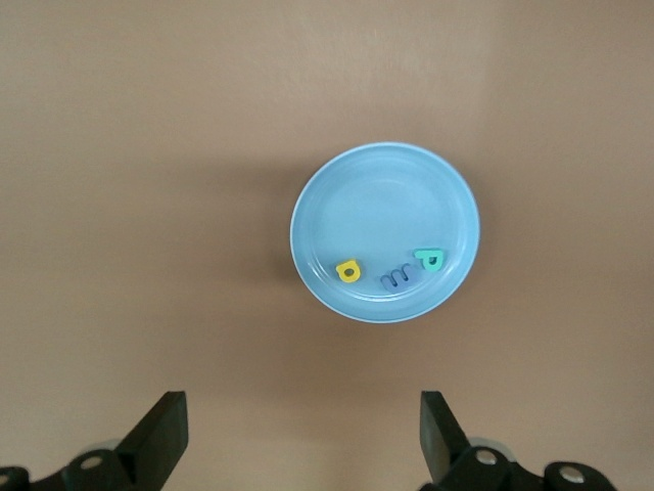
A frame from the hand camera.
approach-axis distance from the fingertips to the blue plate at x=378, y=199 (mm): 267
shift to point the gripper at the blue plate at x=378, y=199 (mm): right: 61, then up: 92
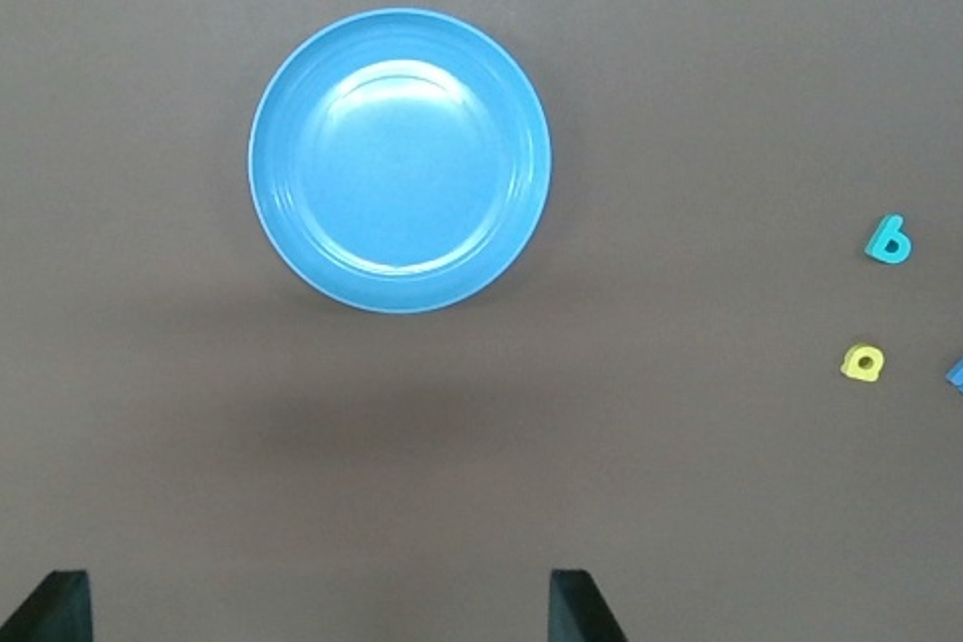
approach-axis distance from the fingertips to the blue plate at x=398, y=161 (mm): 374
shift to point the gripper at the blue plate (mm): right: 28, then up: 119
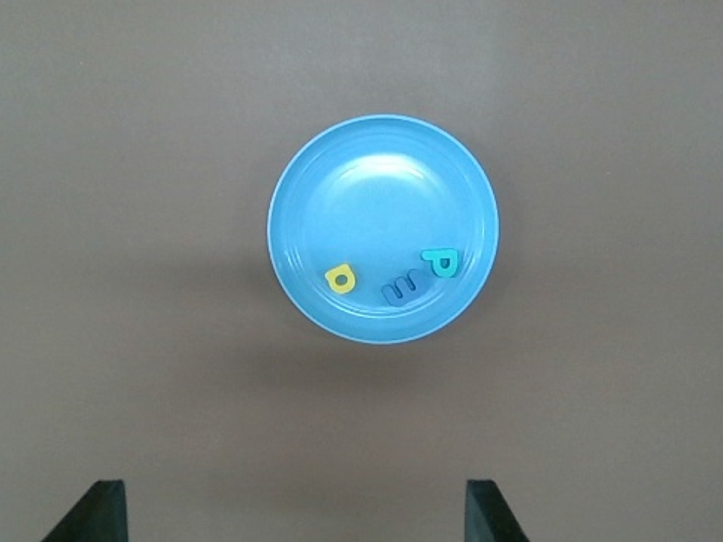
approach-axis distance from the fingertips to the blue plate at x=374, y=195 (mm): 351
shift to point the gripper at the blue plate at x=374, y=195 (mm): right: 45, then up: 102
